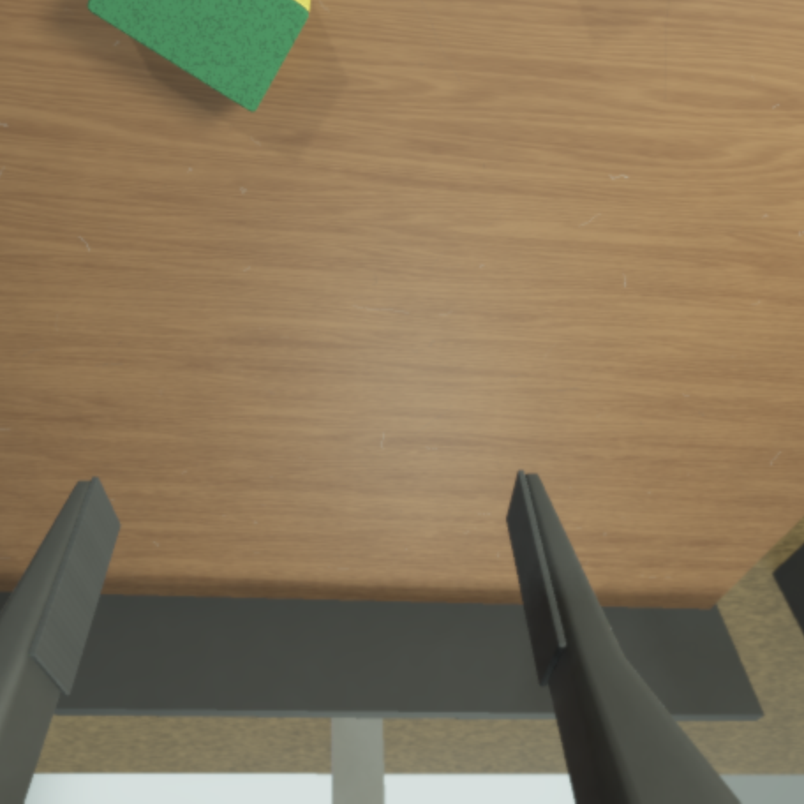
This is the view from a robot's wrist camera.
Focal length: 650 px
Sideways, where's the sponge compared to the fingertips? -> Probably 60mm to the left.
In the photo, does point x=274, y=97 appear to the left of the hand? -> yes
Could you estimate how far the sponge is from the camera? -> The sponge sits about 302mm away.
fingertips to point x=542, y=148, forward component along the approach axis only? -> Estimated 295mm.
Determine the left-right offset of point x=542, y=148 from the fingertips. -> About 119mm to the right.
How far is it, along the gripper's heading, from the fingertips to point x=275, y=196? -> Close to 294mm.
